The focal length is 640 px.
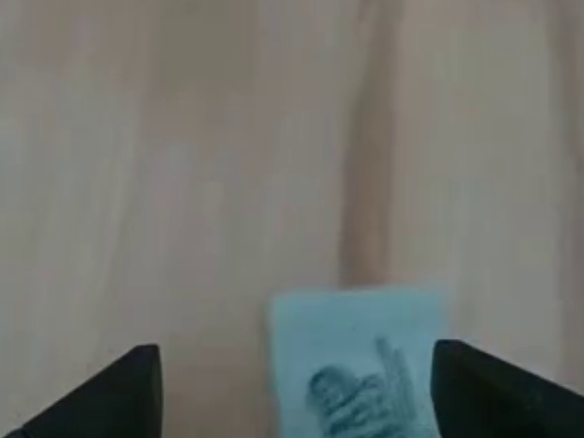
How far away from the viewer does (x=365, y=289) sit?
133 mm

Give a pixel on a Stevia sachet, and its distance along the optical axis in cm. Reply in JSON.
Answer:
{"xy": [365, 433], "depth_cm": 12.1}

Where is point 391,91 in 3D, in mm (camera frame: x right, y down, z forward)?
(23, -29, 152)

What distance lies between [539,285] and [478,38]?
0.062 meters

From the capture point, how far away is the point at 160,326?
4.90 inches

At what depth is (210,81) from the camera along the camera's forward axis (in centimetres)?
14.7

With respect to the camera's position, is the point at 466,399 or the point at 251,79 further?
the point at 251,79

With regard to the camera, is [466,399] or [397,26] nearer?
[466,399]

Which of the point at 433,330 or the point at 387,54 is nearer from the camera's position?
the point at 433,330

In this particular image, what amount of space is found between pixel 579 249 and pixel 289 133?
0.067 meters

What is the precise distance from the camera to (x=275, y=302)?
0.129m

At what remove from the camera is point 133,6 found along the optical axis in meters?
0.153

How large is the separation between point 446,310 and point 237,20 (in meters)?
0.083

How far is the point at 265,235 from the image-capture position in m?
0.134

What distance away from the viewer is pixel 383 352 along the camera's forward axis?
0.418ft

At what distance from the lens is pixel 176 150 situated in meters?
0.140

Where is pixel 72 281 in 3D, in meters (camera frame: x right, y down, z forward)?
(-0.045, 0.013, 0.125)

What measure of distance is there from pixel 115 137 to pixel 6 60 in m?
0.033
